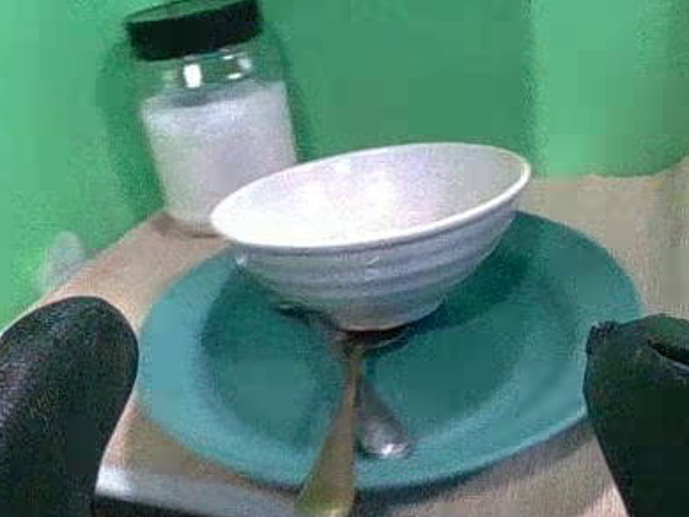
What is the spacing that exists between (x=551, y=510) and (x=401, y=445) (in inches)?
2.23

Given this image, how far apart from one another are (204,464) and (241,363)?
0.061 metres

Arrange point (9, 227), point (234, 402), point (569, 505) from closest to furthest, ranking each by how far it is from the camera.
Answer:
1. point (569, 505)
2. point (234, 402)
3. point (9, 227)

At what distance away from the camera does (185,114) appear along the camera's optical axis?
0.470 meters

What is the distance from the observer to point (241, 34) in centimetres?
46.5

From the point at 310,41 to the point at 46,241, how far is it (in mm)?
230

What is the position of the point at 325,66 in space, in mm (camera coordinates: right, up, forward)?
(-15, 138, 522)

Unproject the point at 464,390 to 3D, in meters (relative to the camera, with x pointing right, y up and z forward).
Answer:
(0.050, -0.056, 0.304)

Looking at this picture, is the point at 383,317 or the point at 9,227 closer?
the point at 383,317

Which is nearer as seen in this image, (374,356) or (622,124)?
(374,356)

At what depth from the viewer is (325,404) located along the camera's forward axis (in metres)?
0.309

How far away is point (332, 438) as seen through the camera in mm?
272

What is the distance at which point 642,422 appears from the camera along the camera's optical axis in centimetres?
8.9

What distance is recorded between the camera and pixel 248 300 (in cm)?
38.0

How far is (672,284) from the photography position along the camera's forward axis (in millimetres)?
366

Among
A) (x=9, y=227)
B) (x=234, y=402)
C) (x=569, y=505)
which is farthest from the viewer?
(x=9, y=227)

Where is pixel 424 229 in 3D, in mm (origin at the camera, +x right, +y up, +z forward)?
(30, 11, 280)

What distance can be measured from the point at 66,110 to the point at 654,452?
458mm

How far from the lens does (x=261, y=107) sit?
48.4cm

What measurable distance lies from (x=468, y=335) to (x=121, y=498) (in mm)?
168

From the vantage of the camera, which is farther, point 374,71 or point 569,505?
point 374,71

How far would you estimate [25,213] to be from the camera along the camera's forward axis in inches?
17.51

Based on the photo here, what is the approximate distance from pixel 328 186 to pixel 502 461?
18.8 cm
